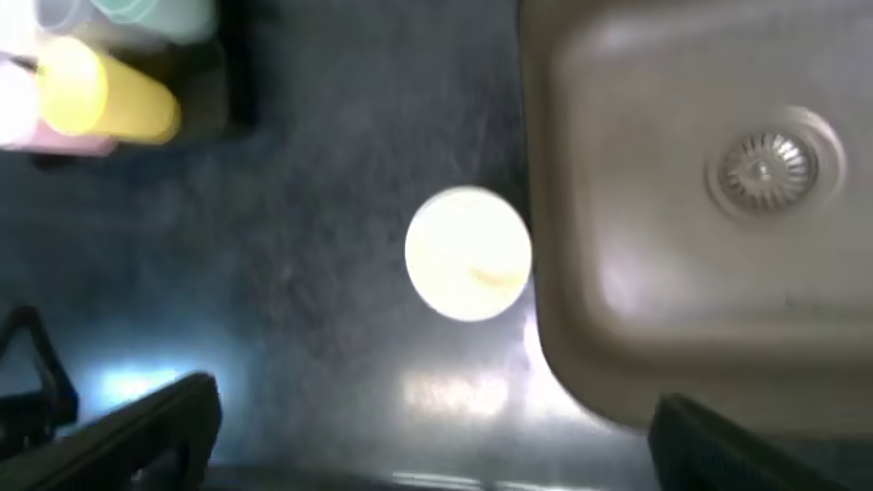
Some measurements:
from the fingertips, is the yellow cup at (x=101, y=100) under 29 centimeters away
Answer:
no
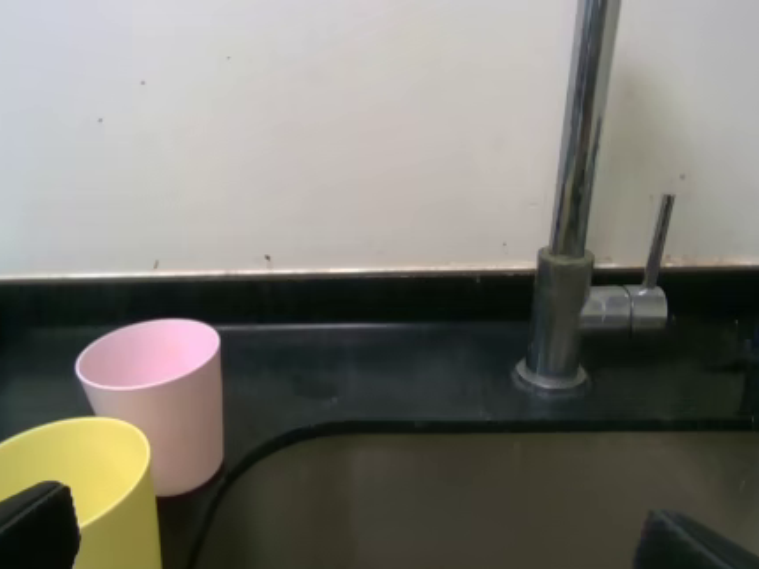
from the fingertips, is the yellow cup at (x=85, y=451) under 30 centimeters away
Answer:
yes
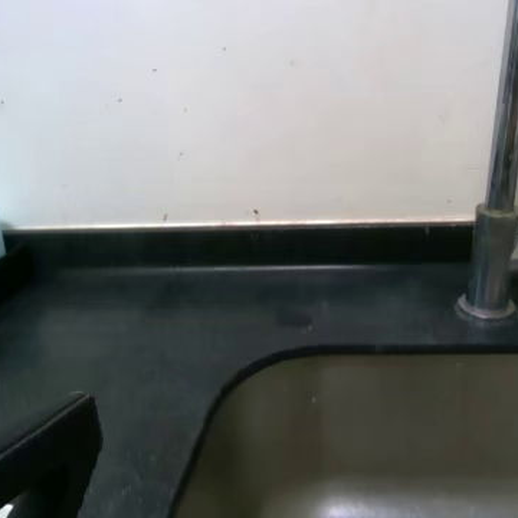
from the fingertips, is the chrome tap at (x=507, y=252) under 58 centimeters away
Answer:
yes
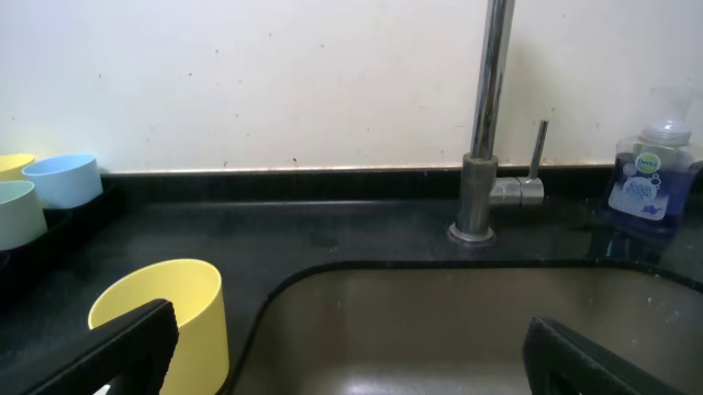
from the fingertips, is the yellow cup at (x=179, y=280) under 10 centimeters away
Answer:
no
